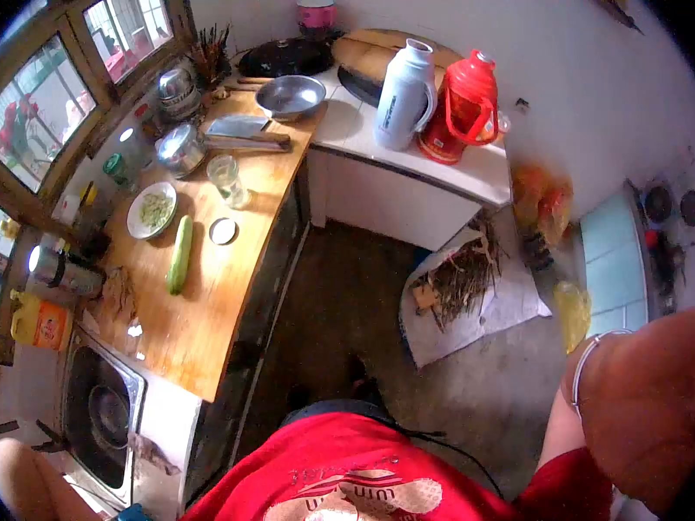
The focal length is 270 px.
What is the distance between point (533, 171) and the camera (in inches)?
54.98

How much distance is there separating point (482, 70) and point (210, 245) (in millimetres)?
824

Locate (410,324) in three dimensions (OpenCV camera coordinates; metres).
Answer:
(0.320, 0.322, 1.301)

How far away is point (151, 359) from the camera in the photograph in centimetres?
47.4

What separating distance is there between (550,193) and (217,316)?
6.657ft

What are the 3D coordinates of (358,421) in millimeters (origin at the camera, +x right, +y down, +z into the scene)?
(21, 272, 393)

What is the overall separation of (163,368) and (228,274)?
0.282m

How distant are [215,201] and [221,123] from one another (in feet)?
1.069

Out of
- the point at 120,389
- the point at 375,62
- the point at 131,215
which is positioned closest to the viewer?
the point at 120,389

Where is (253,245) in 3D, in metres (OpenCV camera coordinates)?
(-0.222, -0.037, 0.605)

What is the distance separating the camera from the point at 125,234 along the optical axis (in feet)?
1.780

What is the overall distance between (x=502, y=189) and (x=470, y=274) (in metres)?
0.682

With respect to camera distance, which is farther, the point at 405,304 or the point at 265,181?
the point at 405,304

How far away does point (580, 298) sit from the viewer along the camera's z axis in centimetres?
136.7

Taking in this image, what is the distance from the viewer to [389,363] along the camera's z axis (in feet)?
4.090

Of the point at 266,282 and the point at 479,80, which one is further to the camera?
the point at 266,282

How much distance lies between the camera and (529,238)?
148.7 cm

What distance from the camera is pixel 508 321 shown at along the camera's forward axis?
1365mm

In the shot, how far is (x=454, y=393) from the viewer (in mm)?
1208

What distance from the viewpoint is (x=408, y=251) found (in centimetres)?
137.1

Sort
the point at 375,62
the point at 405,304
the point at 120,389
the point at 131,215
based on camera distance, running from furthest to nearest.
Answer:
the point at 405,304
the point at 375,62
the point at 131,215
the point at 120,389

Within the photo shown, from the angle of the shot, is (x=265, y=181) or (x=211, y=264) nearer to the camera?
(x=211, y=264)

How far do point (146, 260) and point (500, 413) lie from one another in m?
1.742
